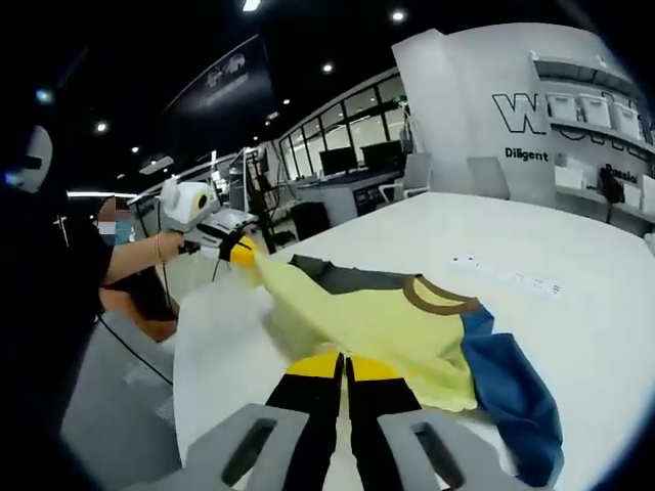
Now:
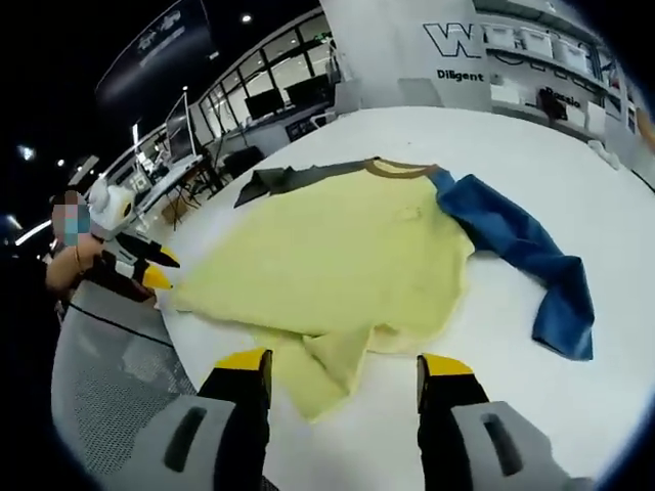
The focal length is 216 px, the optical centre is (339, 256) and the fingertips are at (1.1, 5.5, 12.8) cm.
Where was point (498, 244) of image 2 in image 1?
[499, 414]
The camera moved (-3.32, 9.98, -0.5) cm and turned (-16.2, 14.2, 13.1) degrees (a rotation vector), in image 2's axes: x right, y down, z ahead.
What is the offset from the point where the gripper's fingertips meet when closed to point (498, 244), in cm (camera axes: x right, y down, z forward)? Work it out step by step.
Same point in image 1: (499, 414)
Lens distortion: too large to triangulate
Depth by eye ≈ 17.4 cm
Right of the camera ≈ 15.9 cm
Down from the camera ≈ -1.2 cm
From the fingertips = (right, down, depth) − fingertips = (15.9, -1.2, 17.4) − (1.1, 5.5, 12.8) = (14.8, -6.7, 4.6) cm
Between the fingers? no
